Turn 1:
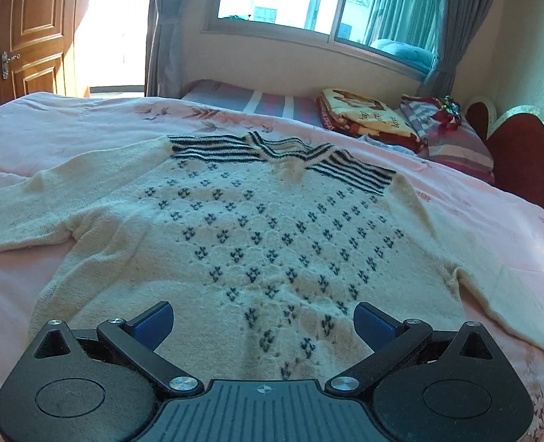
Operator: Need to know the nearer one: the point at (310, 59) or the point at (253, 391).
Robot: The point at (253, 391)
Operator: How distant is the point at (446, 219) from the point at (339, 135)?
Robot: About 22.7 centimetres
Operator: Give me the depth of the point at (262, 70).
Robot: About 159.5 centimetres
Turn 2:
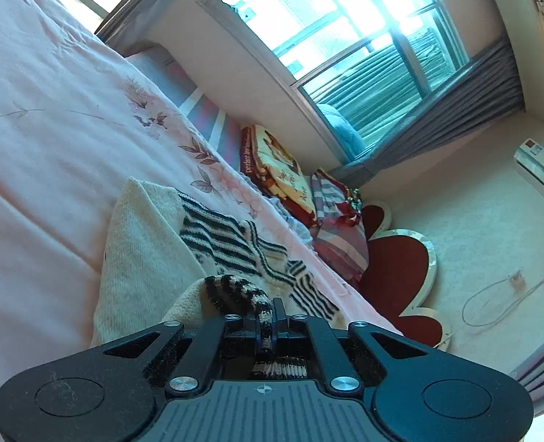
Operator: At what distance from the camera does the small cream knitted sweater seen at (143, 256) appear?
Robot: About 17.3 centimetres
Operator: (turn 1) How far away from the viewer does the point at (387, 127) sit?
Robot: About 117.5 centimetres
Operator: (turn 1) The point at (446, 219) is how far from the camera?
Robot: About 34.6 centimetres
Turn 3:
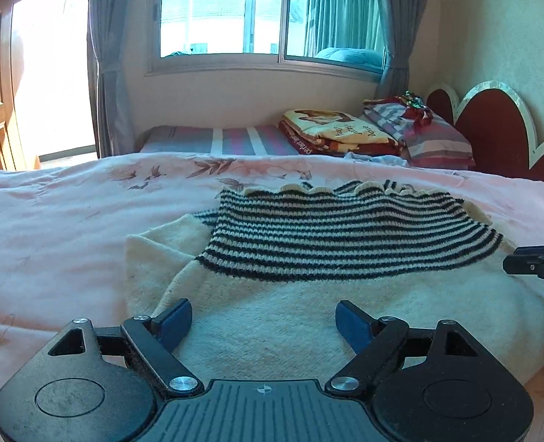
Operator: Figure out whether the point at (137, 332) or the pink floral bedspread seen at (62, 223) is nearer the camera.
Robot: The point at (137, 332)
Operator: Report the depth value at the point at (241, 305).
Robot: About 15.8 centimetres
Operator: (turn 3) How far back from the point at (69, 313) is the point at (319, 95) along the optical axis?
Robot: About 149.6 centimetres
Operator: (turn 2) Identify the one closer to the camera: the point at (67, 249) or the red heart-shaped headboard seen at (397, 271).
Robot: The point at (67, 249)
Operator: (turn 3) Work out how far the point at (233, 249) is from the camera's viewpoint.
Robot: About 19.1 centimetres
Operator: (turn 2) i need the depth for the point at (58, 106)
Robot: About 17.2 centimetres
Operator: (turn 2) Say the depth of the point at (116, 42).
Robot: About 110.7 centimetres
